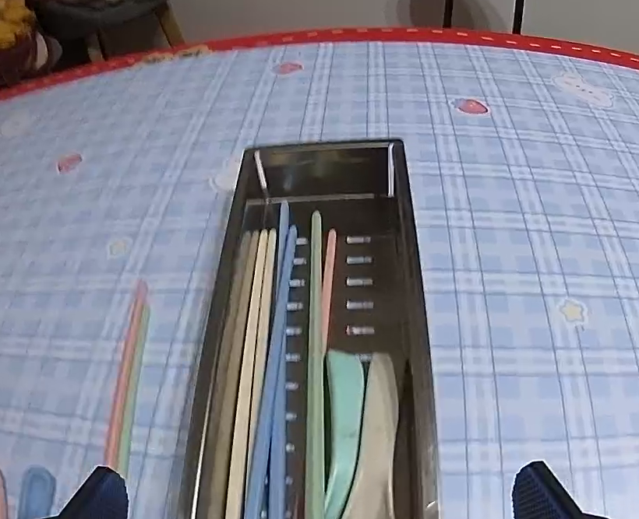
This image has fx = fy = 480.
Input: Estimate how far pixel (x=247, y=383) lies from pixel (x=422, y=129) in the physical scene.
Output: 24.5 cm
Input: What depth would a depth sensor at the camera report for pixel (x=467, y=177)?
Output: 32.1 cm
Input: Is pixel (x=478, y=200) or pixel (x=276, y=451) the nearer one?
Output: pixel (x=276, y=451)
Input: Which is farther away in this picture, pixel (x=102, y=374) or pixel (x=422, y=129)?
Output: pixel (x=422, y=129)
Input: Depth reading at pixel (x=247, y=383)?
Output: 21.8 cm
